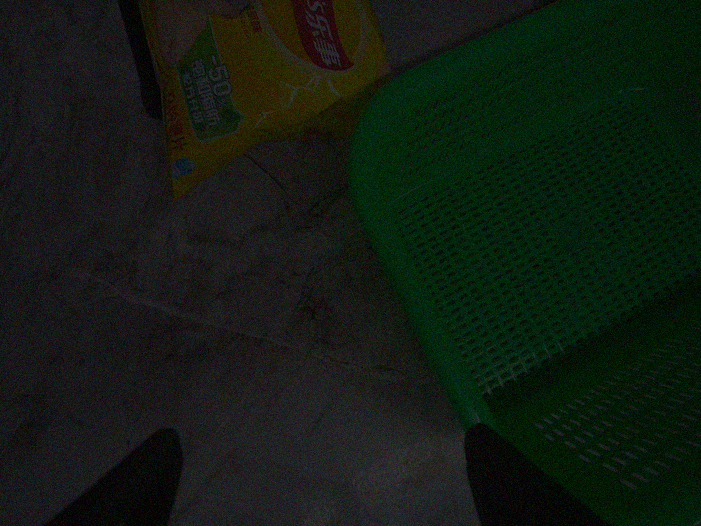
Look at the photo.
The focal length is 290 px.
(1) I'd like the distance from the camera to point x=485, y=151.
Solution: 0.282 m from the camera.
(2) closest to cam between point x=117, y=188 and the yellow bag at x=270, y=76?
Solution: The yellow bag at x=270, y=76 sits closer.
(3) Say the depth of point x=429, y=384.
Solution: 0.243 m from the camera.
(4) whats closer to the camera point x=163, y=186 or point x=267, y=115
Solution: Point x=267, y=115, by the look of it.
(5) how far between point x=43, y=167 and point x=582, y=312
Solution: ~0.478 m
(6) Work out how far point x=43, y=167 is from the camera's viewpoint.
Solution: Around 0.237 m.
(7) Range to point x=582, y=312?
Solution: Roughly 0.265 m.
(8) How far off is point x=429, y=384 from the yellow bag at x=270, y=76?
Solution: About 0.242 m apart.
